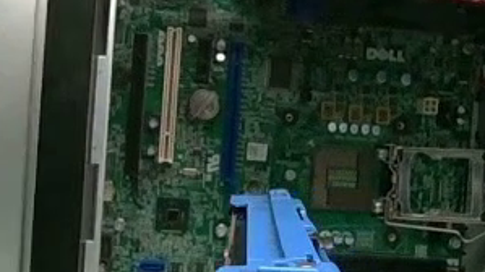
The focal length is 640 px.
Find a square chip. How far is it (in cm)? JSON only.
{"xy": [344, 185], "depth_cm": 42.2}
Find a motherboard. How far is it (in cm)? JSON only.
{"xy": [250, 88], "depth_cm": 41.8}
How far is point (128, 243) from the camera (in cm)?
41.2
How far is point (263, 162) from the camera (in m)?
0.419
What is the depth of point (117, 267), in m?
0.411
